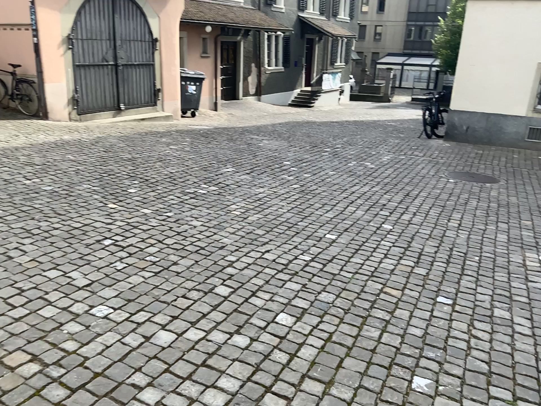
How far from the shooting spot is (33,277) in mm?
2799

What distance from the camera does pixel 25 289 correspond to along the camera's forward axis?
265 cm

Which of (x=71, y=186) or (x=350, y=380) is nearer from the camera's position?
(x=350, y=380)

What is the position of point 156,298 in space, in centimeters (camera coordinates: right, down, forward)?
(-65, 56, 266)

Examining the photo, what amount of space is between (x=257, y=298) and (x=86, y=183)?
301cm

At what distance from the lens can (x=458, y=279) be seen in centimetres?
328

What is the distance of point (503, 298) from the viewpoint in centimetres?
304

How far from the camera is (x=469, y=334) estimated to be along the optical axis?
2566mm

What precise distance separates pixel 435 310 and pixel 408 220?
73.8 inches

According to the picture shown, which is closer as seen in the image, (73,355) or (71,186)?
(73,355)

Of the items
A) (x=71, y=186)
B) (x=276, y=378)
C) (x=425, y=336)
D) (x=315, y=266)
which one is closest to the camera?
(x=276, y=378)

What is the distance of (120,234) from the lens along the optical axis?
11.7 feet

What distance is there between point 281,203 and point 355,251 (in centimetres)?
134

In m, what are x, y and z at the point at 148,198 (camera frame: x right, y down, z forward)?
(-1.19, -0.05, 4.56)

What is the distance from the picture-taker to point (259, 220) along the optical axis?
13.8 ft

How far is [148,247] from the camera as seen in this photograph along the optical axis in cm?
337

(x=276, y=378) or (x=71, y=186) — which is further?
(x=71, y=186)

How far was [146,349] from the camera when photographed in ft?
7.23

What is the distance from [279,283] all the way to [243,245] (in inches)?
26.3

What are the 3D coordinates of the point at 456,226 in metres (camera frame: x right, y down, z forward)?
(1.90, 0.23, 4.49)

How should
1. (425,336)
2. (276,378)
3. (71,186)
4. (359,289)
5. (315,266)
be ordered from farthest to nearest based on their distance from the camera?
1. (71,186)
2. (315,266)
3. (359,289)
4. (425,336)
5. (276,378)

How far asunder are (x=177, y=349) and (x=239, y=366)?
1.06 feet

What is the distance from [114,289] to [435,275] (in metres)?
2.24
